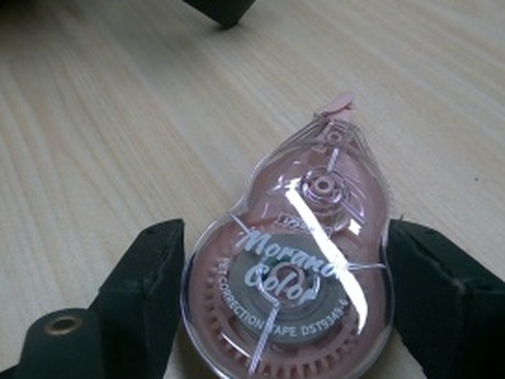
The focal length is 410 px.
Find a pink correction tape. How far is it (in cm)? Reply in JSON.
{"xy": [286, 296], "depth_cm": 8.3}
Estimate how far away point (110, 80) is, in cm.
15.7
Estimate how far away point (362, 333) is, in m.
0.084
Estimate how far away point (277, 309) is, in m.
0.082
